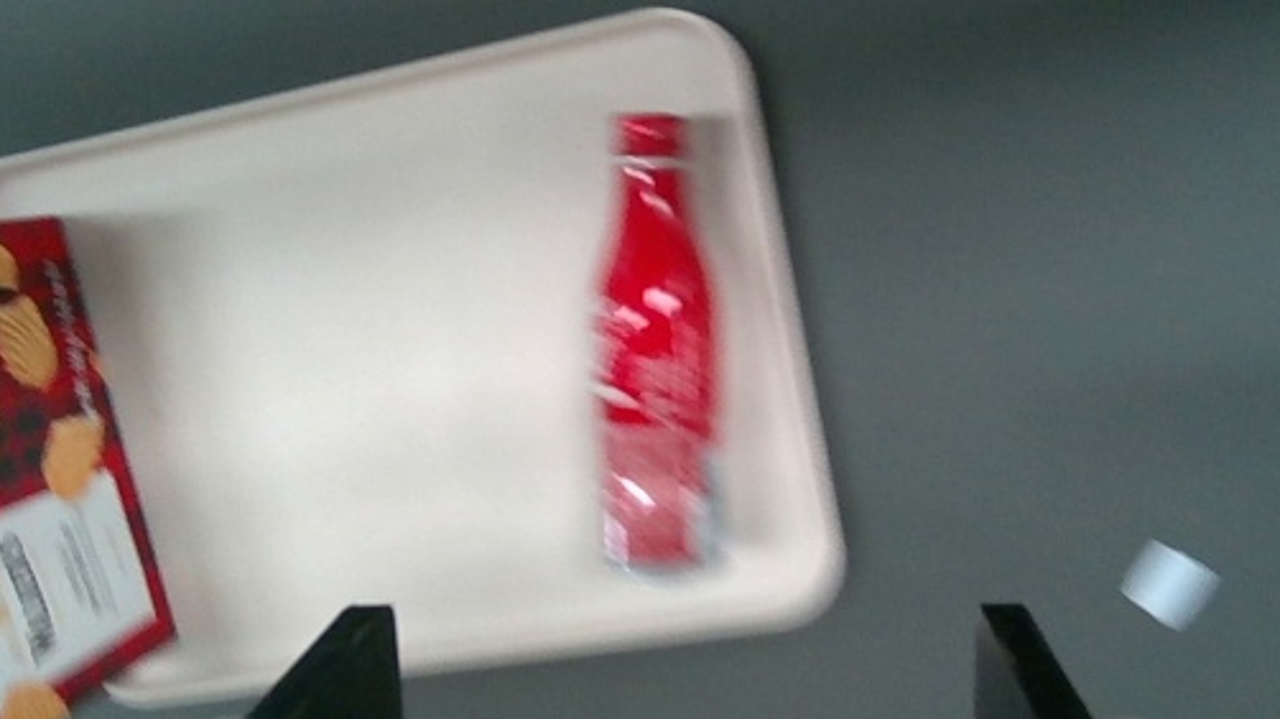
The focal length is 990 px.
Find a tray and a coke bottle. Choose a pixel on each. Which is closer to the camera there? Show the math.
Tray: at (370, 391), depth ≈ 45.3 cm
Coke bottle: at (656, 350), depth ≈ 39.8 cm
Comparison: 39.8 < 45.3
Closer to the camera: coke bottle
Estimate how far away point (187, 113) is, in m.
0.445
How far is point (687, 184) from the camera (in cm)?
41.5
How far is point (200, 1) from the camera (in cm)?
43.9
